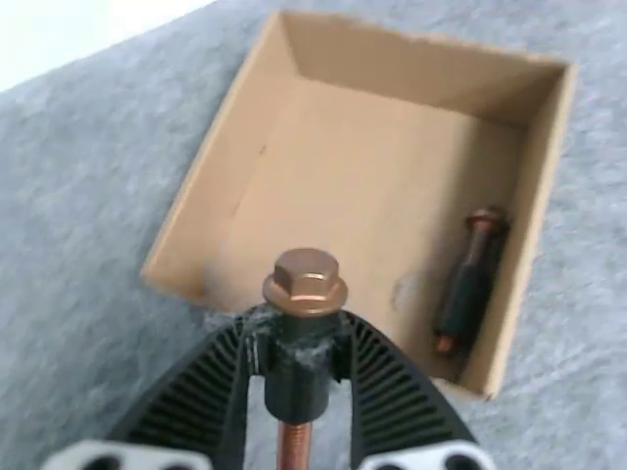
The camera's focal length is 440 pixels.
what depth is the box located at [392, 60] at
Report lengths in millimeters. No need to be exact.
238 mm

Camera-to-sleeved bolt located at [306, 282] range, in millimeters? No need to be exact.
101 mm

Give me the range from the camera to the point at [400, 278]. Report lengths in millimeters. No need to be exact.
229 mm

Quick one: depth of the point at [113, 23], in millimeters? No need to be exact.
299 mm

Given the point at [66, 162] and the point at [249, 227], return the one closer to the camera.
the point at [249, 227]

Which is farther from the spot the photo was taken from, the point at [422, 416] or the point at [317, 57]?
the point at [317, 57]

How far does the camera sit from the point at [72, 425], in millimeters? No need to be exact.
227 mm

